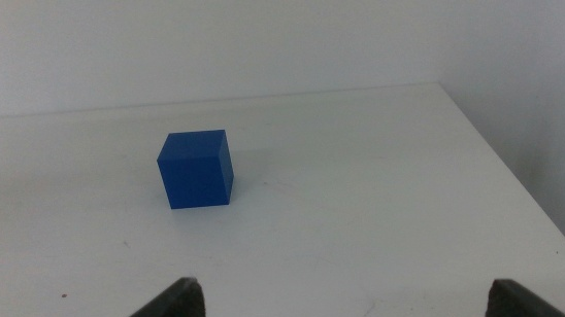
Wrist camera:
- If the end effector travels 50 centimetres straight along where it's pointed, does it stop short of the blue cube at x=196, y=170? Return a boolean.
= false
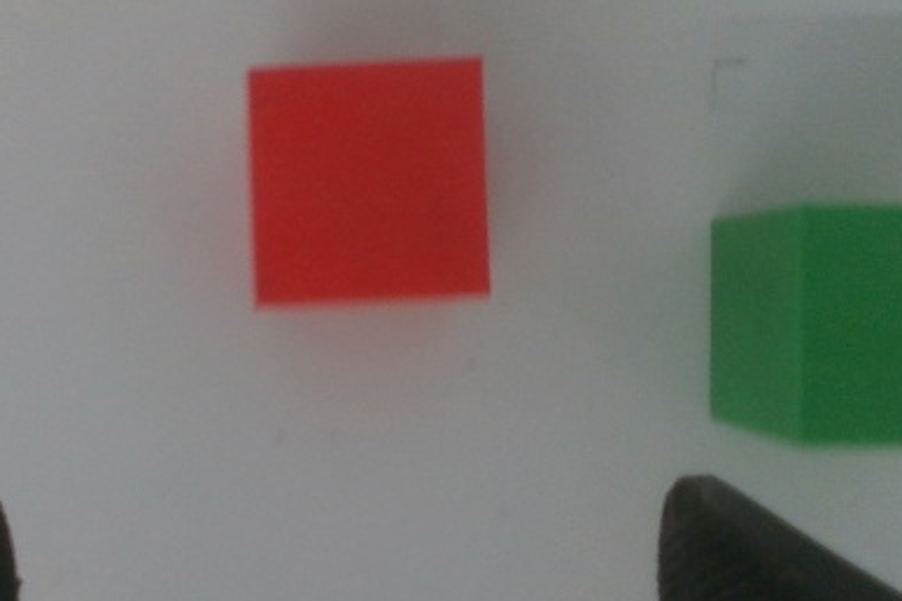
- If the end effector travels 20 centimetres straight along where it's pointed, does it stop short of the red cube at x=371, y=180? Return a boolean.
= false
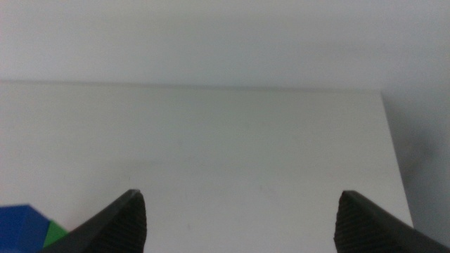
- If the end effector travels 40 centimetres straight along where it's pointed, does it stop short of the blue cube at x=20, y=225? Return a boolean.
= false
